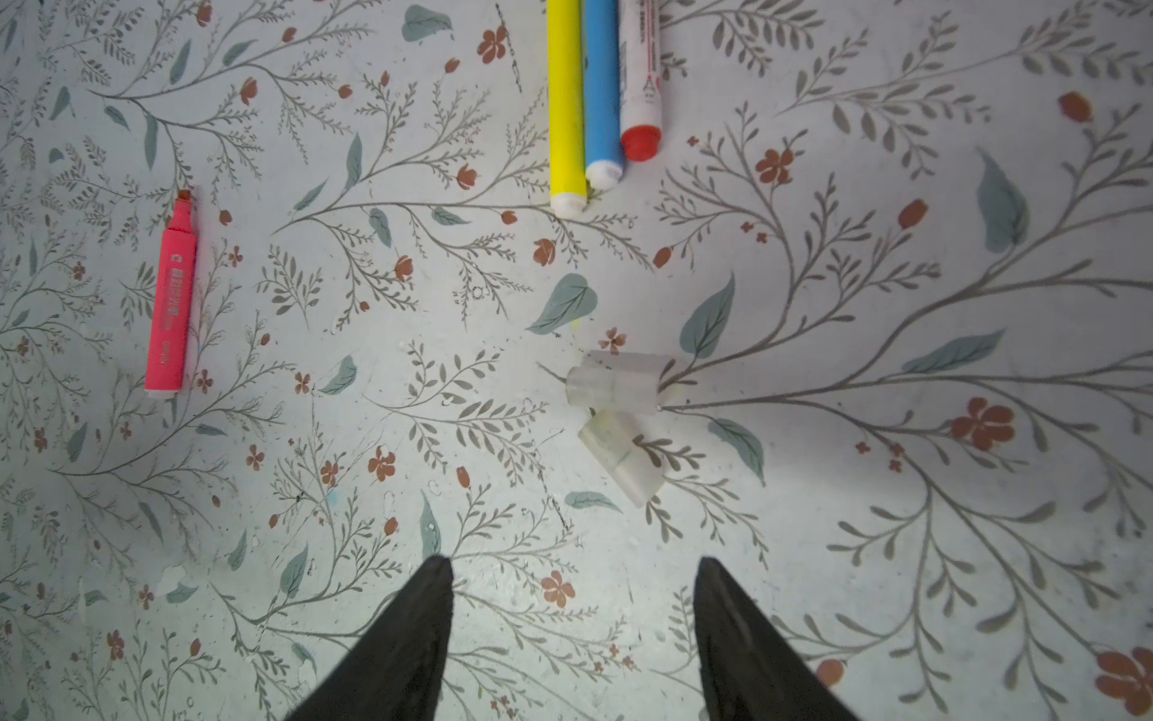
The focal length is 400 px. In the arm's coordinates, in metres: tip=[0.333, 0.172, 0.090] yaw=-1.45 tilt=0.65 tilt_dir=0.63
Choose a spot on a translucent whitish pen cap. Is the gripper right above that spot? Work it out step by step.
Translucent whitish pen cap: at (606, 434)
Spot straight below the gripper: (631, 497)
Error right in the picture ~ -0.010 m
Error up in the picture ~ 0.023 m
Picture right, in the arm's axes = (cos(yaw), sin(yaw)) = (cos(-1.45), sin(-1.45)) = (0.121, -0.993)
Picture up, in the arm's axes = (-sin(yaw), cos(yaw)) = (0.993, 0.121)
Move = error right * picture right + error up * picture up = -0.010 * (0.121, -0.993) + 0.023 * (0.993, 0.121) = (0.022, 0.013) m
Target = tip + move = (0.333, 0.172) + (0.022, 0.013) = (0.355, 0.185) m
Distance to move = sqrt(0.022**2 + 0.013**2) = 0.026 m
Lined up (within 0.02 m)? 0.026 >= 0.02, so no
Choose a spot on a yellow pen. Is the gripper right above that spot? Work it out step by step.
Yellow pen: at (566, 109)
Spot straight below the gripper: (631, 497)
Error right in the picture ~ -0.021 m
Error up in the picture ~ 0.150 m
Picture right, in the arm's axes = (cos(yaw), sin(yaw)) = (cos(-1.45), sin(-1.45)) = (0.121, -0.993)
Picture up, in the arm's axes = (-sin(yaw), cos(yaw)) = (0.993, 0.121)
Move = error right * picture right + error up * picture up = -0.021 * (0.121, -0.993) + 0.150 * (0.993, 0.121) = (0.146, 0.039) m
Target = tip + move = (0.333, 0.172) + (0.146, 0.039) = (0.479, 0.211) m
Distance to move = sqrt(0.146**2 + 0.039**2) = 0.151 m
Lined up (within 0.02 m)? 0.151 >= 0.02, so no
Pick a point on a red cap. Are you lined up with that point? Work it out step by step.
Red cap: at (642, 139)
Spot straight below the gripper: (631, 497)
Error right in the picture ~ 0.010 m
Error up in the picture ~ 0.132 m
Picture right, in the arm's axes = (cos(yaw), sin(yaw)) = (cos(-1.45), sin(-1.45)) = (0.121, -0.993)
Picture up, in the arm's axes = (-sin(yaw), cos(yaw)) = (0.993, 0.121)
Move = error right * picture right + error up * picture up = 0.010 * (0.121, -0.993) + 0.132 * (0.993, 0.121) = (0.132, 0.006) m
Target = tip + move = (0.333, 0.172) + (0.132, 0.006) = (0.465, 0.178) m
Distance to move = sqrt(0.132**2 + 0.006**2) = 0.132 m
Lined up (within 0.02 m)? 0.132 >= 0.02, so no
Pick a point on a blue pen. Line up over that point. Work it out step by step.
Blue pen: at (602, 66)
Spot straight below the gripper: (631, 497)
Error right in the picture ~ -0.005 m
Error up in the picture ~ 0.162 m
Picture right, in the arm's axes = (cos(yaw), sin(yaw)) = (cos(-1.45), sin(-1.45)) = (0.121, -0.993)
Picture up, in the arm's axes = (-sin(yaw), cos(yaw)) = (0.993, 0.121)
Move = error right * picture right + error up * picture up = -0.005 * (0.121, -0.993) + 0.162 * (0.993, 0.121) = (0.160, 0.025) m
Target = tip + move = (0.333, 0.172) + (0.160, 0.025) = (0.493, 0.197) m
Distance to move = sqrt(0.160**2 + 0.025**2) = 0.162 m
Lined up before the move (within 0.02 m)? 0.162 >= 0.02, so no
